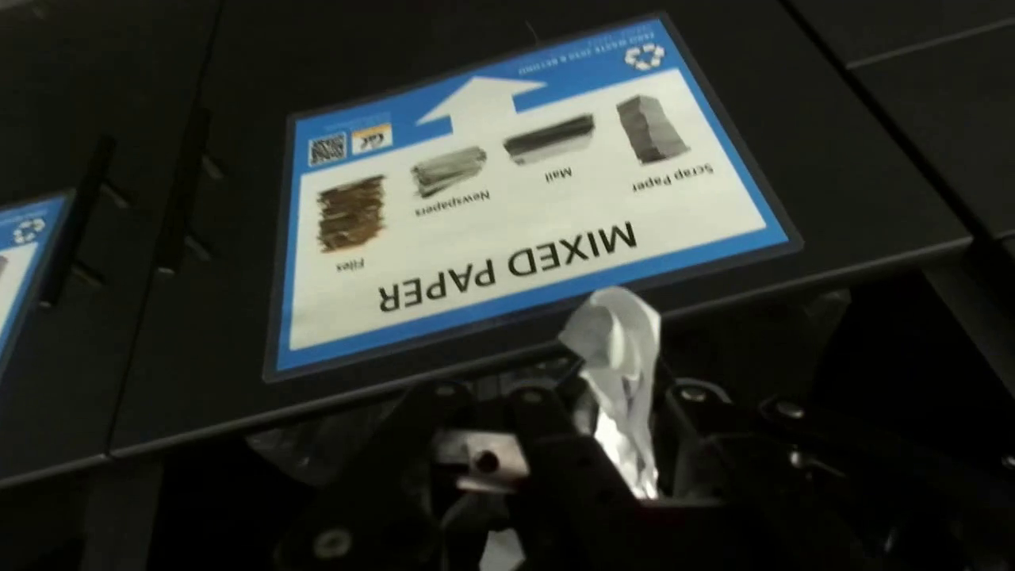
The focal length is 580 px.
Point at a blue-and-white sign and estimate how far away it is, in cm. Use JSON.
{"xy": [537, 181], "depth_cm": 36.7}
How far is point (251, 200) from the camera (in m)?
0.41
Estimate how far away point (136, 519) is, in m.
0.32
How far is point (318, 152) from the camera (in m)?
0.43
